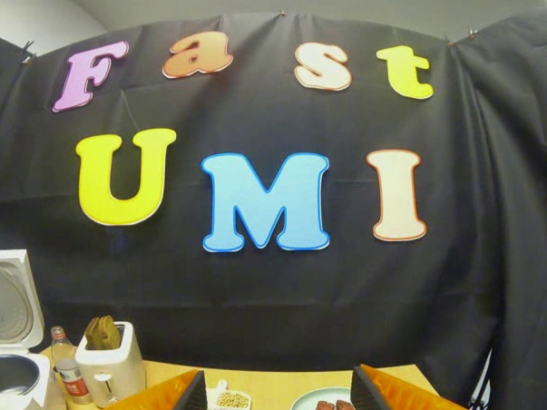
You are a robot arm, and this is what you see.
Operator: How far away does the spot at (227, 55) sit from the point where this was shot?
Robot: 864 millimeters
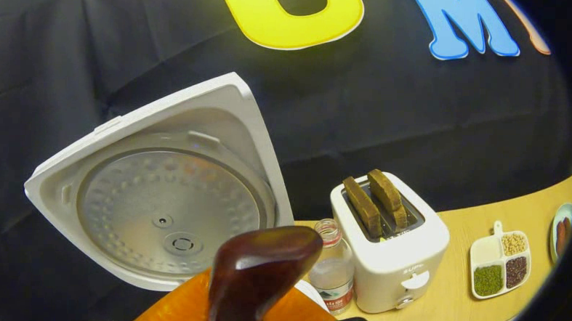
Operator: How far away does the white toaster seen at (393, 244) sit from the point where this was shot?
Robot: 236 millimeters
